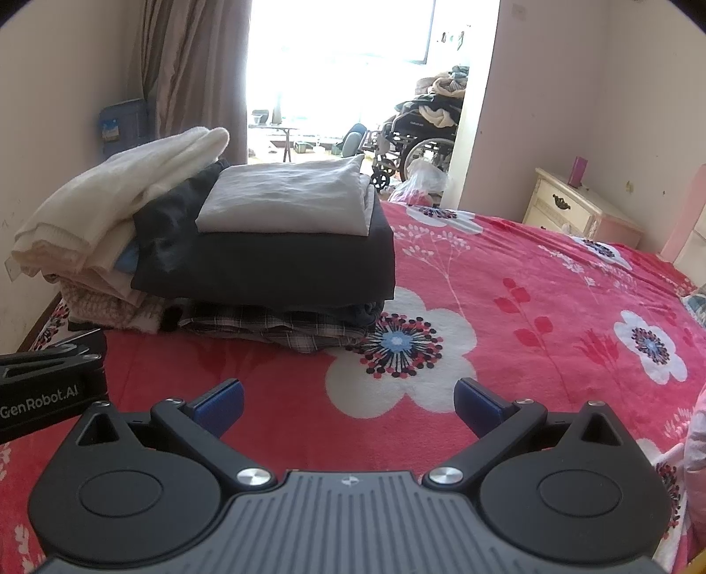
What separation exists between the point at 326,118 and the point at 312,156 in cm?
49.2

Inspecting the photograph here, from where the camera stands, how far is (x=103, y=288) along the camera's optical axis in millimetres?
326

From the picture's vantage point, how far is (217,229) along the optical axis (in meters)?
0.348

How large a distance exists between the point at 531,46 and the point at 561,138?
1.830 ft

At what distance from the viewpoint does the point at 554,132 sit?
4.605 feet

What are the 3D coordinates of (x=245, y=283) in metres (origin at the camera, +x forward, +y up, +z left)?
(0.341, 0.021, 0.116)

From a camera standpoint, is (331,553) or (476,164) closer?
(331,553)

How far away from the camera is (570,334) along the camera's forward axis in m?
0.491

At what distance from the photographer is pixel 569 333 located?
496mm

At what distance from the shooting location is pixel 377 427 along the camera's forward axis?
336 millimetres

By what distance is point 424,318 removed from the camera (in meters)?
0.496

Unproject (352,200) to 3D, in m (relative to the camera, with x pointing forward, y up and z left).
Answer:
(0.369, 0.118, 0.001)

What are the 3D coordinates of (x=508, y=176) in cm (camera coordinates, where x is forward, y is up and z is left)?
(160.6, 70.7, -87.1)

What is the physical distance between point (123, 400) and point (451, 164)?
6.629ft

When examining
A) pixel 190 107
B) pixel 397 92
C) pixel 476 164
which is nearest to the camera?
pixel 190 107

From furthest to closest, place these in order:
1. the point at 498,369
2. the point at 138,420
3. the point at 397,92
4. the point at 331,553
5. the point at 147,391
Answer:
1. the point at 397,92
2. the point at 498,369
3. the point at 147,391
4. the point at 138,420
5. the point at 331,553

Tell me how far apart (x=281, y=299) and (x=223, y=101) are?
4.716 ft

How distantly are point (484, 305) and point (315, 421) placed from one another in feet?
1.181

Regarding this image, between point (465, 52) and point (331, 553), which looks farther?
point (465, 52)

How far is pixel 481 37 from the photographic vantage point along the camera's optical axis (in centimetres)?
127.4

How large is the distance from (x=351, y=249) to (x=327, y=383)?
157 millimetres

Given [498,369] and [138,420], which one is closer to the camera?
[138,420]

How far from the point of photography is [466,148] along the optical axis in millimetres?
1631
